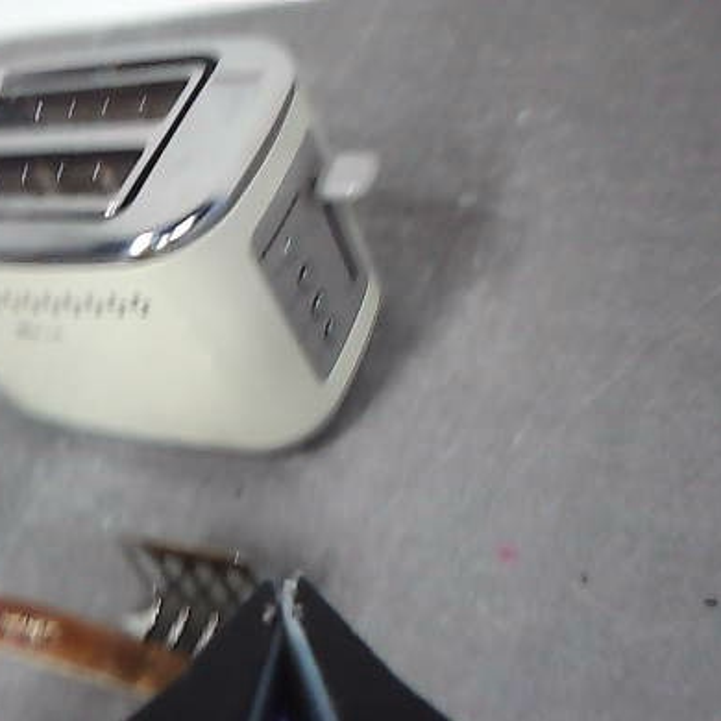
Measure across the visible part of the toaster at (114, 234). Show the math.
True size ≈ 21.4 cm
Edges: (114, 47), (114, 433)
Apparent size = 433 - 47 = 386 px
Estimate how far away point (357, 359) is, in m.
0.475
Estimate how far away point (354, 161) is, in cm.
39.9
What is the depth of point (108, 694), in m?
0.438
